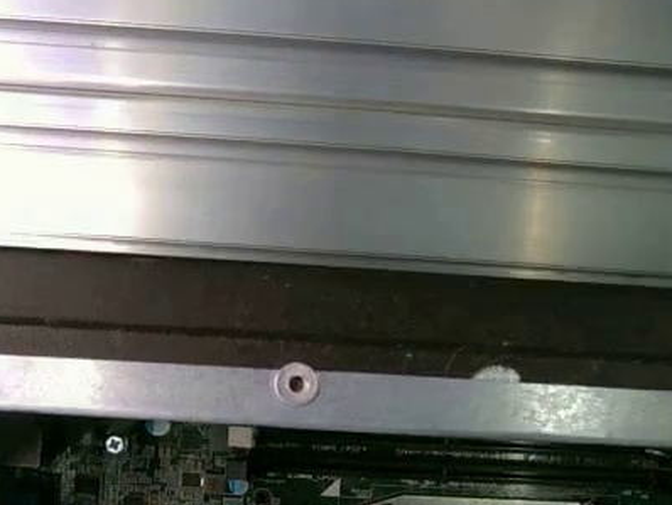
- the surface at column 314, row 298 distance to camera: 75 mm
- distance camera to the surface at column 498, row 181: 258 mm
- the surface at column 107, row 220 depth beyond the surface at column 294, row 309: 170 mm
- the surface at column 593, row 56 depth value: 261 mm
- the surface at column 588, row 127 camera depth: 261 mm
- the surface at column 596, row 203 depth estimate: 261 mm
